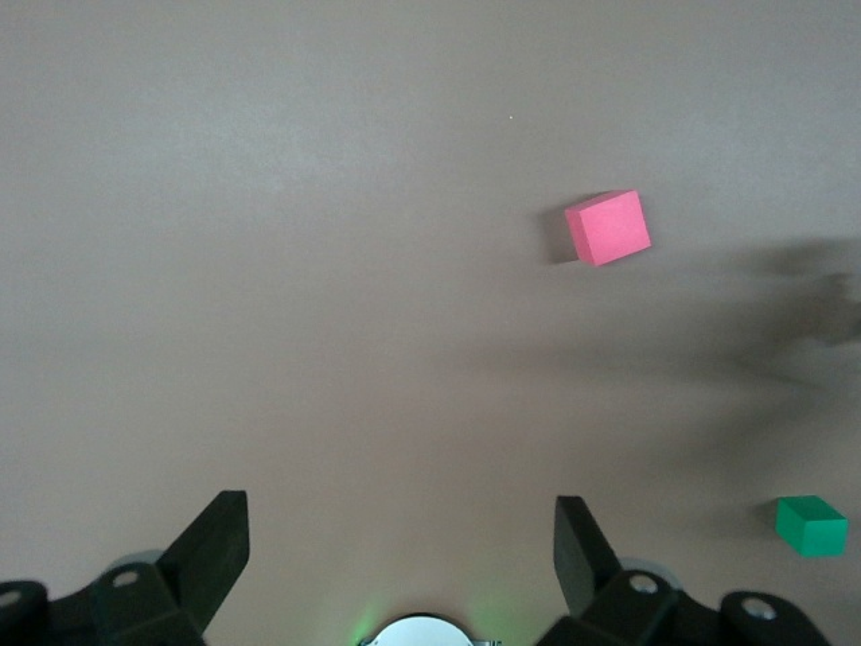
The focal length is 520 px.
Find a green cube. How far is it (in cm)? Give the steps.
Location: (811, 525)
Opposite edges: (811, 495), (811, 556)
Apparent size = 556 − 495 = 61 px
Actual size ≈ 7.2 cm
Depth = focal length × actual size / apparent size = 520 × 7.2 / 61 = 61.4 cm
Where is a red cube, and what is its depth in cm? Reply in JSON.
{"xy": [607, 229], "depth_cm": 51.7}
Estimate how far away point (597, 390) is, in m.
0.621
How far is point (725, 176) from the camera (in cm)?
56.1
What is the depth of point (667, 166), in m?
0.558
